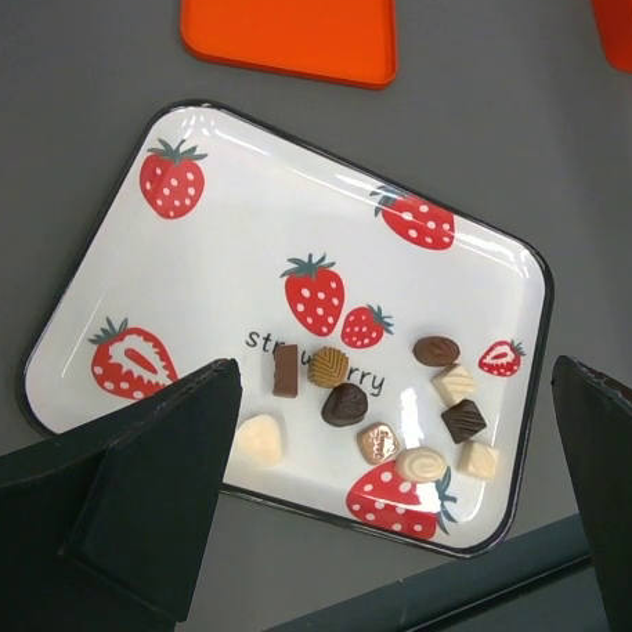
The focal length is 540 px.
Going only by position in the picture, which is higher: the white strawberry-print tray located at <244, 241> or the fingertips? the white strawberry-print tray located at <244, 241>
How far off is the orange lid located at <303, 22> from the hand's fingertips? 42.7 cm
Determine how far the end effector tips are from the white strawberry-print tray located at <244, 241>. 28.6 cm
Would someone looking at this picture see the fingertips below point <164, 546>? no
